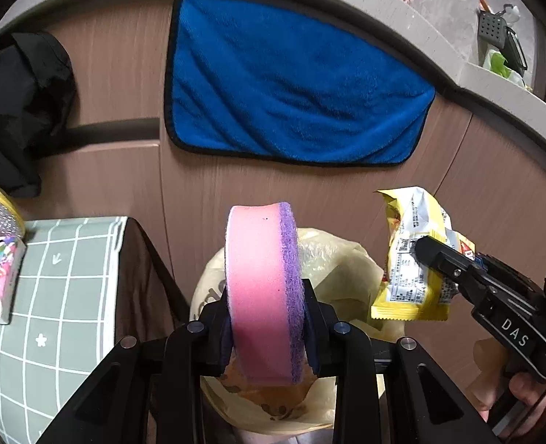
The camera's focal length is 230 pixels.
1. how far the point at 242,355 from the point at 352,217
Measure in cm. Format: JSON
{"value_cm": 34.3}
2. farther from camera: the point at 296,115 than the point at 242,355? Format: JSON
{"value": true}
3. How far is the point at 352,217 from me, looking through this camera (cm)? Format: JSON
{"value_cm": 38.2}
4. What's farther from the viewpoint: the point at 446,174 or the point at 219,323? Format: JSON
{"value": "point at 446,174"}
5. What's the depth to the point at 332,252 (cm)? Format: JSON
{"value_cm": 28.6}
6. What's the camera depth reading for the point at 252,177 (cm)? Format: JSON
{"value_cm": 27.1}
